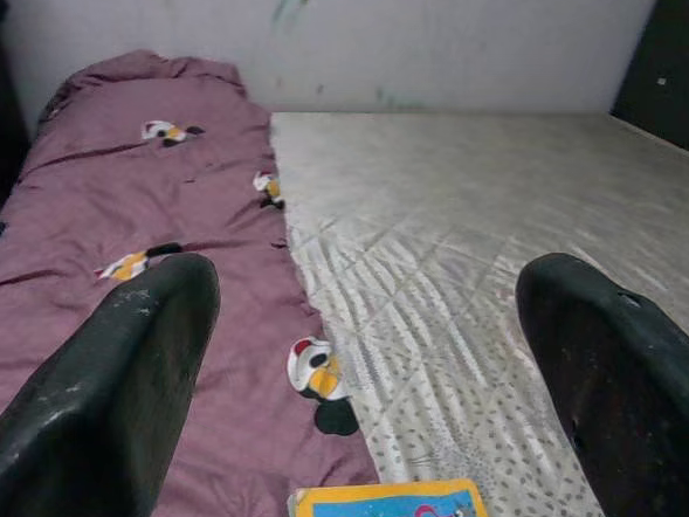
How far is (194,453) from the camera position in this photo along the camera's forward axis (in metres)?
0.44

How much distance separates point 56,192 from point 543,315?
890mm

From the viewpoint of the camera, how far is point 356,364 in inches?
22.95

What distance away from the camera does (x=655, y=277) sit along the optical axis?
31.74 inches

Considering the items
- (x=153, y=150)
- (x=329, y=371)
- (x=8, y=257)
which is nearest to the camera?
(x=329, y=371)

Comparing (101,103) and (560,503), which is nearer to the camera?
(560,503)

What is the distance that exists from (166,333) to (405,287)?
654 mm

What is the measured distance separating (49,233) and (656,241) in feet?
3.48

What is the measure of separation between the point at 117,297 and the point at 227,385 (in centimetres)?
45.8

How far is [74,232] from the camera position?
0.71 metres

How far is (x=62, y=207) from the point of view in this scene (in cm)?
76.5

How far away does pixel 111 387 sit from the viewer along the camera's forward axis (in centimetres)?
6.0

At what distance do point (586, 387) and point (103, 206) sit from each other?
32.88 inches

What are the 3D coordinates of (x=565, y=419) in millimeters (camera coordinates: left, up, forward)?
(-39, -29, 85)

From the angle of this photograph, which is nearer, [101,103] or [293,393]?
[293,393]

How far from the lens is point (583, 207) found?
3.299 ft

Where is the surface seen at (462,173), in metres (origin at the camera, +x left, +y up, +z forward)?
(-0.270, 0.193, 1.091)

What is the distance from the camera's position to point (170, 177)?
86.7 cm

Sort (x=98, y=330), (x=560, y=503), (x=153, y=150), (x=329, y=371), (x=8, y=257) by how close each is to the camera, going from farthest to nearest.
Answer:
1. (x=153, y=150)
2. (x=8, y=257)
3. (x=329, y=371)
4. (x=560, y=503)
5. (x=98, y=330)

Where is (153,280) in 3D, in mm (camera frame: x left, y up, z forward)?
(32, -4, 80)

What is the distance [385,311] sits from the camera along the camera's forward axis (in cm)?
66.8

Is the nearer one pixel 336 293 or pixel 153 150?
pixel 336 293
